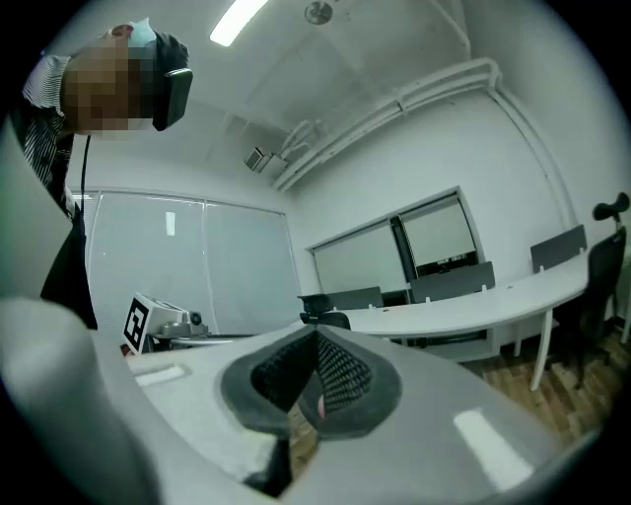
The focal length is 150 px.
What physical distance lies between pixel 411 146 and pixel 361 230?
1.219 meters

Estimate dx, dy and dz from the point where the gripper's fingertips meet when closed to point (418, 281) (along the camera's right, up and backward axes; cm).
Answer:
(102.6, -23.4, -121.0)

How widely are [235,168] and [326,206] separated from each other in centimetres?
146.0

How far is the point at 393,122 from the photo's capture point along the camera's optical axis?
141.9 cm

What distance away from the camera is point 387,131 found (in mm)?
1485

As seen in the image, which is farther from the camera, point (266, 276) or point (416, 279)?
point (266, 276)

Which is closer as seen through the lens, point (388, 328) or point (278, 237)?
point (388, 328)

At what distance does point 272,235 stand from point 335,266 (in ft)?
3.368

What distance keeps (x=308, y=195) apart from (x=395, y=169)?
1404mm

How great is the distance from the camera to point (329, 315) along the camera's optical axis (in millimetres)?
1088

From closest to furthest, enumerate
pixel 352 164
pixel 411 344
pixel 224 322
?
1. pixel 224 322
2. pixel 411 344
3. pixel 352 164

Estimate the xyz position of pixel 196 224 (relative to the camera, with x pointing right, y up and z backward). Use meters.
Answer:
(-1.278, 0.305, -1.307)

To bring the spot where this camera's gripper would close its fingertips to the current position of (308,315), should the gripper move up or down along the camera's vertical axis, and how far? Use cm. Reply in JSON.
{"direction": "down", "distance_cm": 47.2}

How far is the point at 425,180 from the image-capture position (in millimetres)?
1288

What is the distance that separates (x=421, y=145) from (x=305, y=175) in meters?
1.826

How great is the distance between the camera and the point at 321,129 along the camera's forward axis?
160.4cm

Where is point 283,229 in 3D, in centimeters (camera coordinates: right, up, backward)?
(-51.2, 36.0, -219.2)

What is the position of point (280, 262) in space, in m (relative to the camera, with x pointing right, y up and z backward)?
(-0.506, -0.134, -1.998)

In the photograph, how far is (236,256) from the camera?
61.59 inches

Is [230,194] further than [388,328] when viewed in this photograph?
Yes

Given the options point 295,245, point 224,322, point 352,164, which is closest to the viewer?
point 224,322

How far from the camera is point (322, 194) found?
218.7cm

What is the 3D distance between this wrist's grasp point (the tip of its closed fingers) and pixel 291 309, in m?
1.973

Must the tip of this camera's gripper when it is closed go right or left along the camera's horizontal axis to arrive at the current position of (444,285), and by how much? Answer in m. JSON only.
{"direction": "right", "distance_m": 1.216}

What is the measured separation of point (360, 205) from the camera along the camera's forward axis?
70.98 inches

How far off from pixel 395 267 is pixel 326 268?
3.376 feet

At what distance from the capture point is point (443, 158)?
113.1 centimetres
